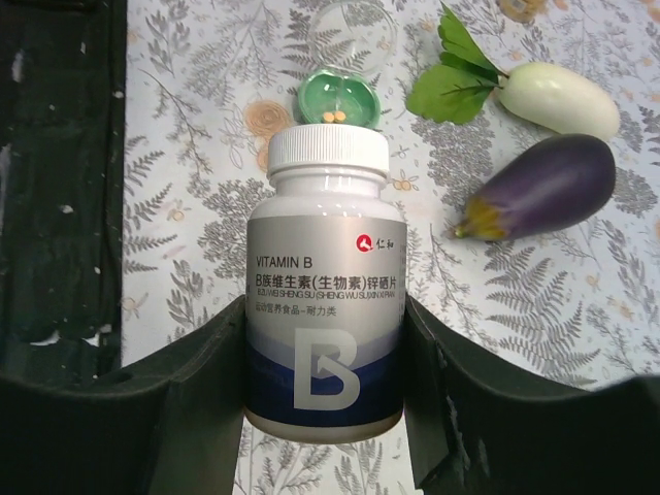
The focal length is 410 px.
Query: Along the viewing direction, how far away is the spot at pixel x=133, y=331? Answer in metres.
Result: 0.270 metres.
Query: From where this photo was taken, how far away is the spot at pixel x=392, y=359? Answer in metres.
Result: 0.114 metres.
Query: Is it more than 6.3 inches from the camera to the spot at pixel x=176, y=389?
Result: Nope.
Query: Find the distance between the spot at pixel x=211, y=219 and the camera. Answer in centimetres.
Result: 30.9 centimetres.
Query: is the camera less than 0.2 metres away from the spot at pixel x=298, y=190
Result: Yep.
